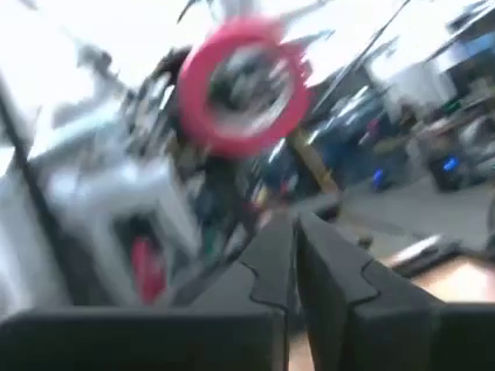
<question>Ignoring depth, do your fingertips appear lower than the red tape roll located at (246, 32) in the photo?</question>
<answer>yes</answer>
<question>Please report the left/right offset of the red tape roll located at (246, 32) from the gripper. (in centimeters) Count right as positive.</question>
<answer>-2.1</answer>
